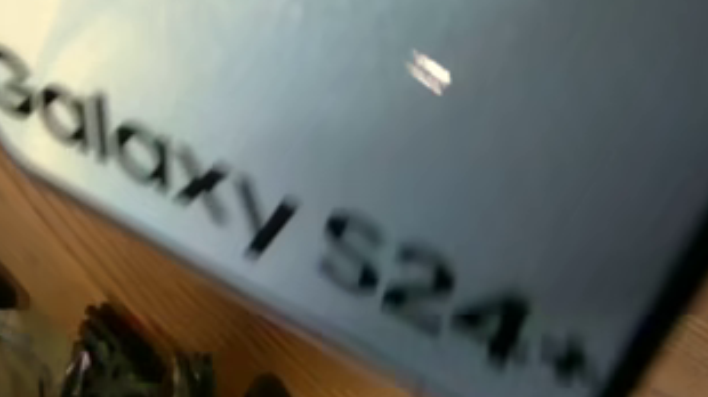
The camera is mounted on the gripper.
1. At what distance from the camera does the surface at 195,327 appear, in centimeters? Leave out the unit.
50.8
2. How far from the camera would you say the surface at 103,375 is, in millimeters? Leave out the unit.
523
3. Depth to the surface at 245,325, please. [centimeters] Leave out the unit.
48.2
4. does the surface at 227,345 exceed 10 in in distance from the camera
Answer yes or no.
yes
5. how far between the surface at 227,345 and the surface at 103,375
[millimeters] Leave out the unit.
105
